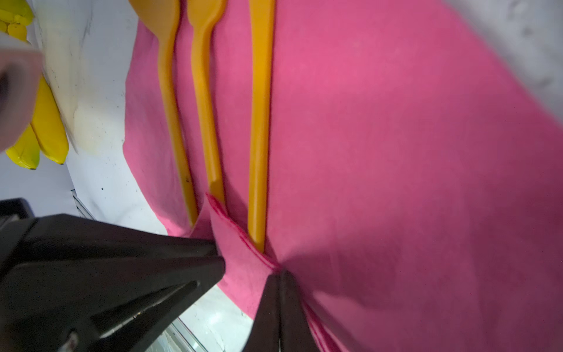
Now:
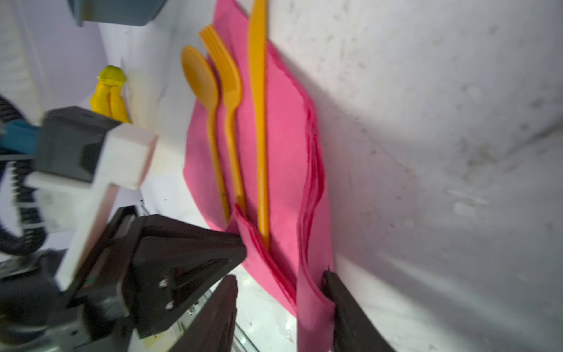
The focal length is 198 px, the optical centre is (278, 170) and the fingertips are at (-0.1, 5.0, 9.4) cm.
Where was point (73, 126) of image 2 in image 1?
out of view
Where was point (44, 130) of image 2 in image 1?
out of view
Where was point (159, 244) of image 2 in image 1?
[54, 276]
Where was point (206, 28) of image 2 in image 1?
out of view
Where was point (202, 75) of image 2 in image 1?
out of view
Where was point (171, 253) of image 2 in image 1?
[82, 290]
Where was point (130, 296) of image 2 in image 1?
out of view
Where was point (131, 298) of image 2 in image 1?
out of view
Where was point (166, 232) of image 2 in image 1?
[73, 249]
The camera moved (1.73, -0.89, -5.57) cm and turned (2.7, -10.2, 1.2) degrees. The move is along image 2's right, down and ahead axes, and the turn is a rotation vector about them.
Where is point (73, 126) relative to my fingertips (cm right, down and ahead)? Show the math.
Match in image 1: out of view, so can't triangulate
Estimated depth: about 9.6 cm
Right of the camera = (x - centre x) * depth / focal length = (73 - 278) * 9.6 / 198 = -9.9 cm
Down from the camera = (y - centre y) * depth / focal length = (126 - 170) * 9.6 / 198 = -2.1 cm
From the fingertips = (right, down, depth) - fingertips = (-9.9, -2.1, 9.6) - (-0.1, 5.0, 9.4) = (-9.8, -7.1, 0.2) cm
Would the fingertips close on that exact spot? no
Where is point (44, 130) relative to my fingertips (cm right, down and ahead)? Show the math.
Match in image 1: out of view, so can't triangulate
Estimated depth: about 9.4 cm
Right of the camera: about -11.1 cm
Down from the camera: about -1.7 cm
From the fingertips = (right, down, depth) - fingertips = (-11.1, -1.7, 9.4) - (-0.1, 5.0, 9.4) = (-11.0, -6.7, 0.0) cm
Would the fingertips close on that exact spot? no
